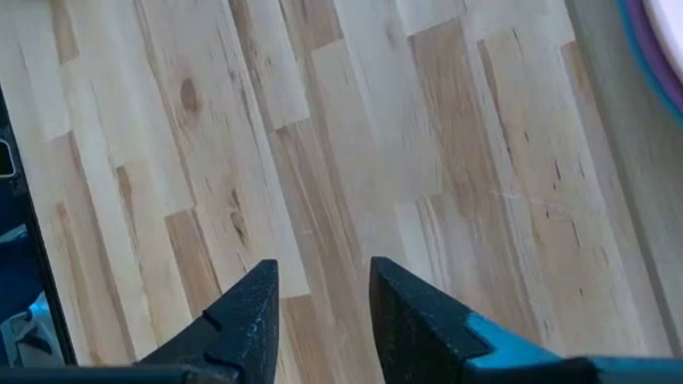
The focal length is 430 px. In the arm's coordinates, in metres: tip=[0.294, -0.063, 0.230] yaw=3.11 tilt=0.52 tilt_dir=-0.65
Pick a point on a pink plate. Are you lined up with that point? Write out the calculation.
Pink plate: pixel (679, 1)
Going straight down, the gripper lands at: (433, 209)
Offset right in the image ≈ 0.094 m
Offset up in the image ≈ 0.085 m
Image right, in the arm's axes = (cos(yaw), sin(yaw)) = (cos(3.11), sin(3.11)) = (-1.000, 0.032)
Image up, in the arm's axes = (-sin(yaw), cos(yaw)) = (-0.032, -1.000)
Move = offset right * image right + offset up * image up = 0.094 * (-1.000, 0.032) + 0.085 * (-0.032, -1.000) = (-0.097, -0.082) m
Goal = tip + move = (0.294, -0.063) + (-0.097, -0.082) = (0.197, -0.145) m
Length of the move = sqrt((-0.097)^2 + (-0.082)^2) = 0.127 m
Lined up (within 0.02 m)? 0.127 >= 0.02, so no
